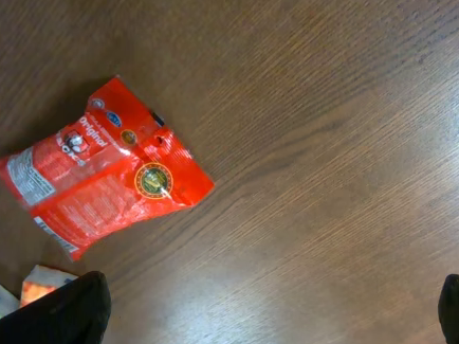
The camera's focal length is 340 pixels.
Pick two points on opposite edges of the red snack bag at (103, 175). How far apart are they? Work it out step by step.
Physical size ≈ 13.7 cm
Opposite edges: (37, 222), (170, 129)
Size in pixels = √((170 - 37)² + (222 - 129)²) = 162 px
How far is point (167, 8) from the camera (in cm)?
24.0
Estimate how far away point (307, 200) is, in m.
0.288
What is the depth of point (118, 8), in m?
0.243
